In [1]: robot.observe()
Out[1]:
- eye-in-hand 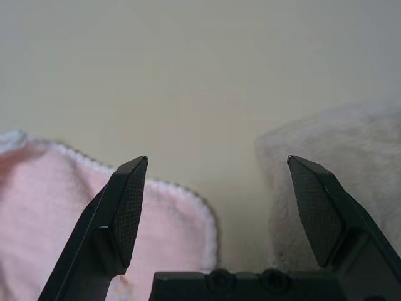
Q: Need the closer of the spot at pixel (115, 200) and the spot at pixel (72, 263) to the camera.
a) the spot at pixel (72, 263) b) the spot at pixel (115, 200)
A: a
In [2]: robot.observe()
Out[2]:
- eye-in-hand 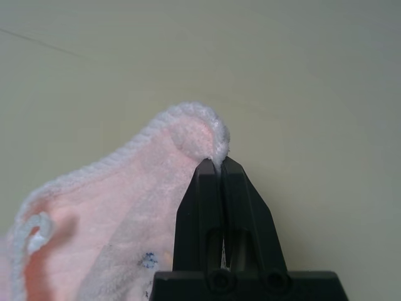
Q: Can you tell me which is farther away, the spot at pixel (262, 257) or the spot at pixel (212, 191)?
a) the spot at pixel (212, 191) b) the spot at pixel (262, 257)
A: a
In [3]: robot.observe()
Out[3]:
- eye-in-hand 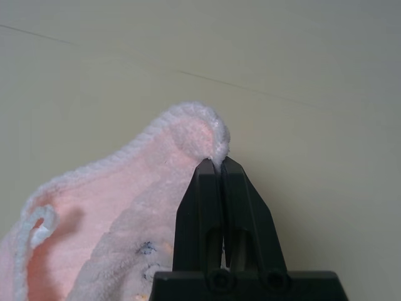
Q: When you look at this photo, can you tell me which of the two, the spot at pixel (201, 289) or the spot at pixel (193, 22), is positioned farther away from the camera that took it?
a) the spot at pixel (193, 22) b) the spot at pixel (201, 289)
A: a
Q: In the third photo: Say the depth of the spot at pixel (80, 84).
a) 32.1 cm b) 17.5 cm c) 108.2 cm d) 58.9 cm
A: a
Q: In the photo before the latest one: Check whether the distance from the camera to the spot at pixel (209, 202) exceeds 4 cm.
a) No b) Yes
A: b
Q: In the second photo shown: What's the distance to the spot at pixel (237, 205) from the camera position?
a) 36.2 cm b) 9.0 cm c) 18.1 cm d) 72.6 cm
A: b
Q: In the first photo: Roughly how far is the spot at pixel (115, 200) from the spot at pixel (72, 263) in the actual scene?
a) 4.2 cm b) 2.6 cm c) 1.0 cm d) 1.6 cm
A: b
